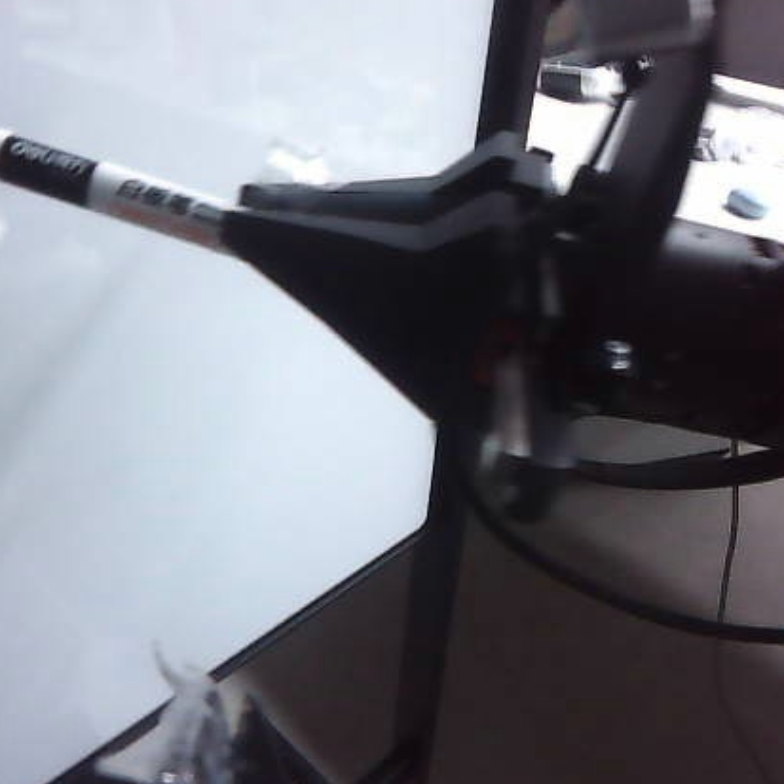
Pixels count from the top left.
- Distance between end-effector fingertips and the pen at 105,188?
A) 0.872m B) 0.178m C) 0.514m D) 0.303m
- B
